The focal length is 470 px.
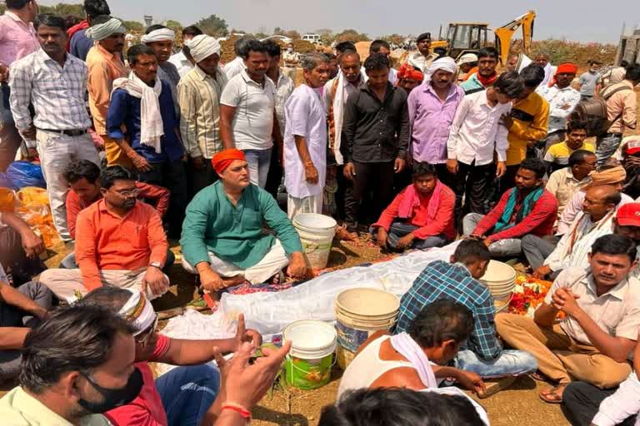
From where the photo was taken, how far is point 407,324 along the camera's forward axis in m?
3.05

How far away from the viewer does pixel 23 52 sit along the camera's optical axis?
5559 millimetres

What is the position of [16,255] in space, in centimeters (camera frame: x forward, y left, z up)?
(386, 252, -35)

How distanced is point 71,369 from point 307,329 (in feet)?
6.55

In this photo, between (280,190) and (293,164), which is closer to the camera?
(293,164)

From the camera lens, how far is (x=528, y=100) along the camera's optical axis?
5.38 m

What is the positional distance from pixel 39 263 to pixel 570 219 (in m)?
5.14

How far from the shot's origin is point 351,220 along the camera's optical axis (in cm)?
563

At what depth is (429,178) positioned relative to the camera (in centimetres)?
491

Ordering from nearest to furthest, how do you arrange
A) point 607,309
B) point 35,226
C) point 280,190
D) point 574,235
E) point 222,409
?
point 222,409, point 607,309, point 574,235, point 35,226, point 280,190

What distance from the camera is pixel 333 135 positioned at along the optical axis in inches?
216

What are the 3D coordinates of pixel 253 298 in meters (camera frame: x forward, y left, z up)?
(3.68, 0.52, -0.68)

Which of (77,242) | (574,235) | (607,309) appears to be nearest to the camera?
(607,309)

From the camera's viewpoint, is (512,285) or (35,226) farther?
(35,226)

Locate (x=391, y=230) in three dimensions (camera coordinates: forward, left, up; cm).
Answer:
(523, -80, -20)

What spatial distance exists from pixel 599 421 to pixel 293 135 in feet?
11.3

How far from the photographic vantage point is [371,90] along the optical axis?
5082mm

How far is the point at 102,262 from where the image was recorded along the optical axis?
3.76 metres

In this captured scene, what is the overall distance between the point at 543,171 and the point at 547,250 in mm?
818

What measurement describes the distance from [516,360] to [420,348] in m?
1.23

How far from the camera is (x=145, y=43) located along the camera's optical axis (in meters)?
5.22

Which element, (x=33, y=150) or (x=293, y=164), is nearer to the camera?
(x=293, y=164)

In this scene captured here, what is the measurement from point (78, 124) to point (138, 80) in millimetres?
844
